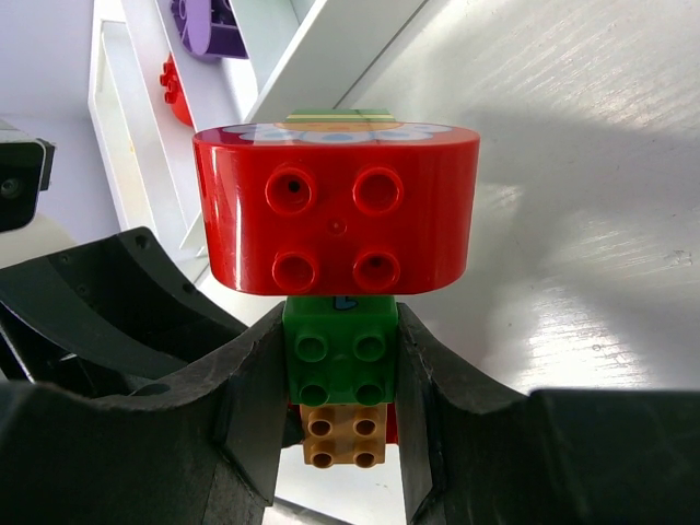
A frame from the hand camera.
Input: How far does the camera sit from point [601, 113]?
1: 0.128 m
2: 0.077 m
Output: 1: 0.128 m
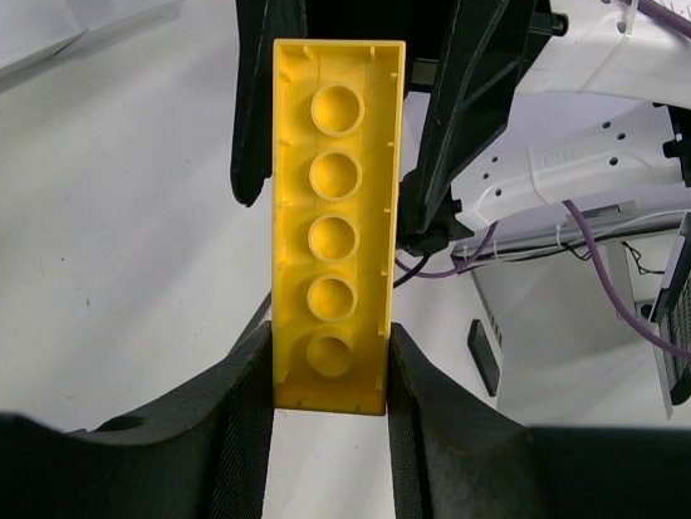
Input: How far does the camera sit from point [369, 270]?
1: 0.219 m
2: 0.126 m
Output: 2: 0.126 m
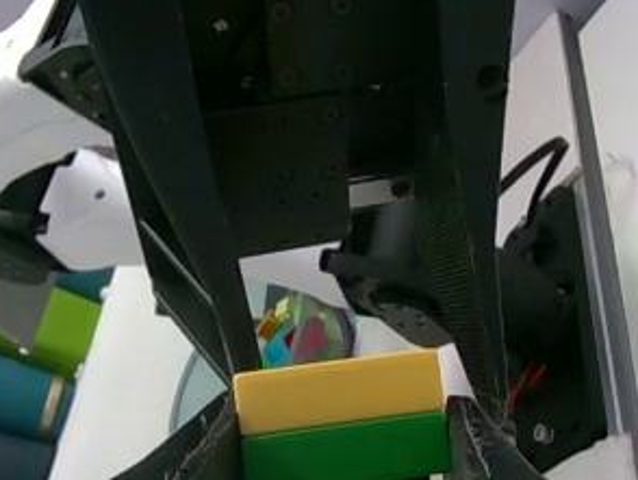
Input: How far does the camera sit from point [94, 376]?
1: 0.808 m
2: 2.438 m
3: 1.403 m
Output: 2: 2.438 m
